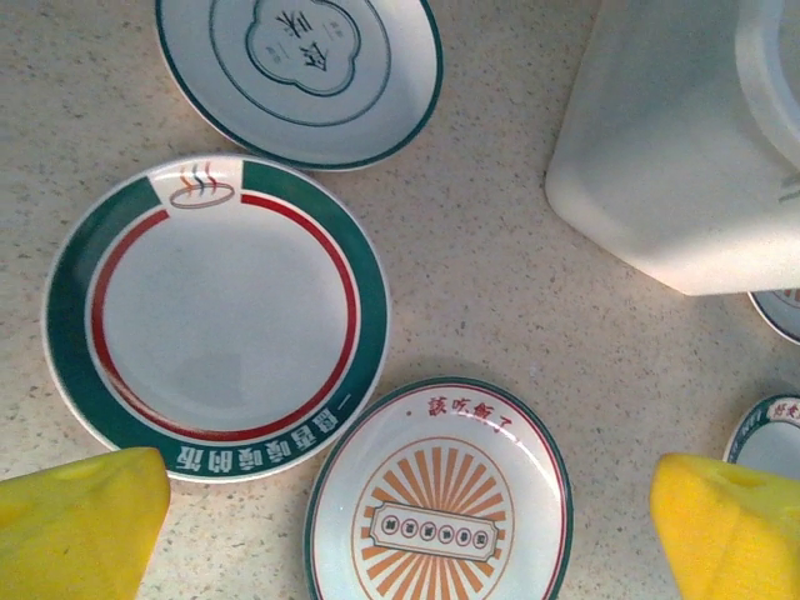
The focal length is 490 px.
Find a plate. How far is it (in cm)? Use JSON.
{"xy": [215, 319], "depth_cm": 27.9}
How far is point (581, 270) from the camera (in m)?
0.38
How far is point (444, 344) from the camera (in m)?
0.33
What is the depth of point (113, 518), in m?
0.08
